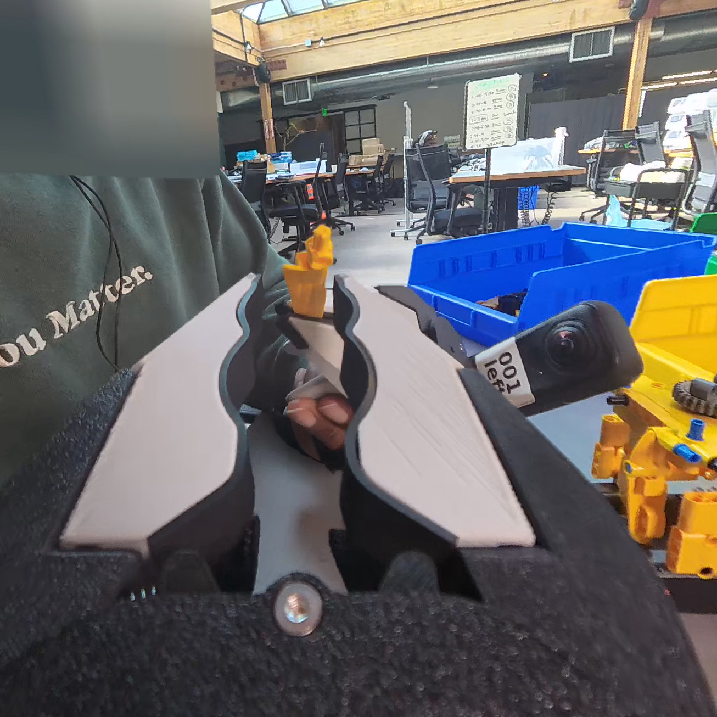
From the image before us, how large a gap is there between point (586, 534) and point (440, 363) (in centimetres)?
4.0

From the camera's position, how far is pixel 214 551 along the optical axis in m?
0.073

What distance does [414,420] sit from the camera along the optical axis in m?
0.085

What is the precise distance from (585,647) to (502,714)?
0.052 ft

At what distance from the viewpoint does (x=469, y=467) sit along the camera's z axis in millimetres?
78

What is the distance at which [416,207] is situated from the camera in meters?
4.341

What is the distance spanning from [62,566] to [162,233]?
27.7 cm

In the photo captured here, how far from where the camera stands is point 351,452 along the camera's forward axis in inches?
3.07

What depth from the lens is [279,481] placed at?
33.7 centimetres

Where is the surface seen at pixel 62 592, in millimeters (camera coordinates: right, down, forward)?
(-38, 30, 55)

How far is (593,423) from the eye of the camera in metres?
0.403

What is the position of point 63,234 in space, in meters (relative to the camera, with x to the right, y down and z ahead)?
(-0.157, -0.066, 0.210)

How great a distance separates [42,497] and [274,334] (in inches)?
9.83

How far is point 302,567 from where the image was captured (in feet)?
0.879

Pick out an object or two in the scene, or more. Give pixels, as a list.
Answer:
- blue bin (546, 268)
